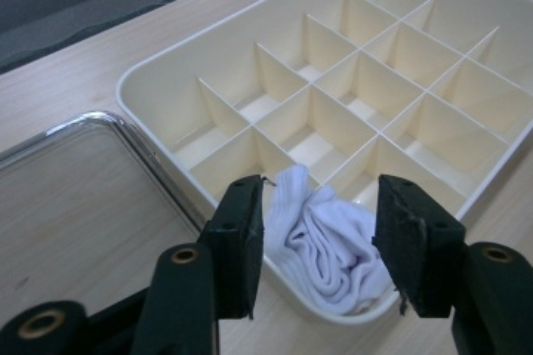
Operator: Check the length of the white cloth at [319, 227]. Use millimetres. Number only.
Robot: 72
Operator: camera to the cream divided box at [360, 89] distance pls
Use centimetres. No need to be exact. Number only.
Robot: 28
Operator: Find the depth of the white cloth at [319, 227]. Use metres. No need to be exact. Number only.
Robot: 0.16
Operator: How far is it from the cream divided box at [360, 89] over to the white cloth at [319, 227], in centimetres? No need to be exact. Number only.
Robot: 16
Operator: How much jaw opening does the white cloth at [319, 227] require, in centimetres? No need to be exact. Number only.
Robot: 5
